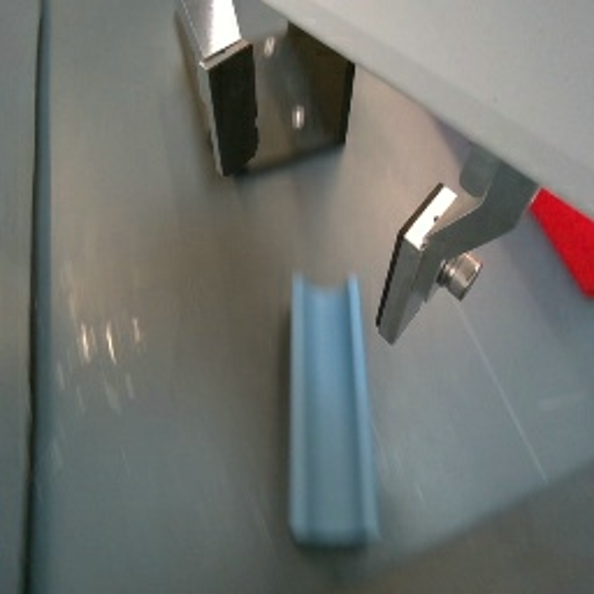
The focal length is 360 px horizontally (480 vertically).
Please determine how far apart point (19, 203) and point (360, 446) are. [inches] 9.6
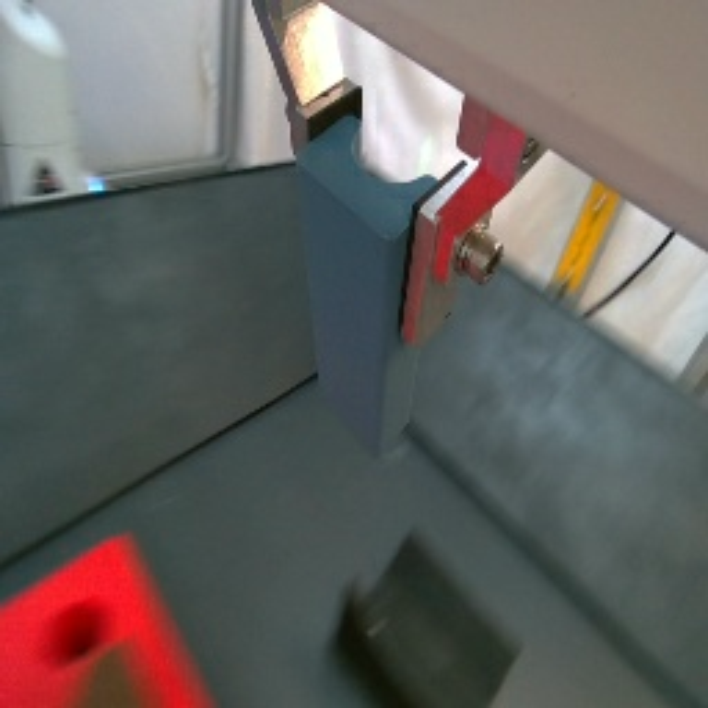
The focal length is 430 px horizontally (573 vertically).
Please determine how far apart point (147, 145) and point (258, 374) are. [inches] 24.8
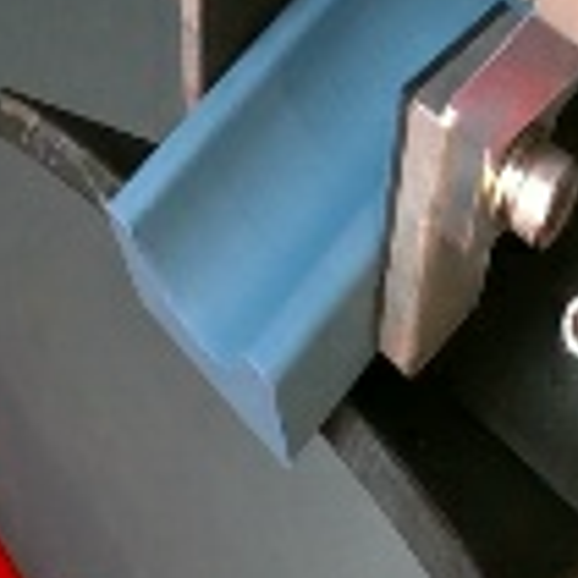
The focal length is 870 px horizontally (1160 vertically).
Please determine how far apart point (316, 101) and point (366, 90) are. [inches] 0.3
